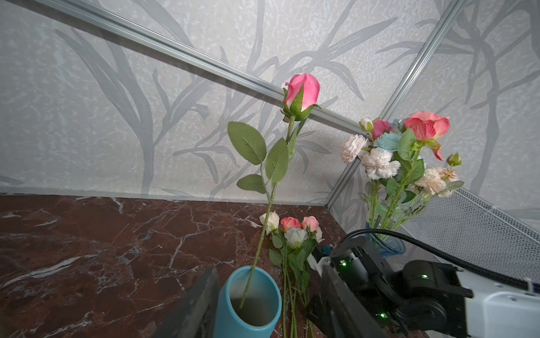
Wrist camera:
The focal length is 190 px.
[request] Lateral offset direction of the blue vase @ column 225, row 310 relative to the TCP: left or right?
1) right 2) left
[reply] 2) left
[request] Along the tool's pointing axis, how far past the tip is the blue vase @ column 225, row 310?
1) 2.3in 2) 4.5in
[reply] 1) 2.3in
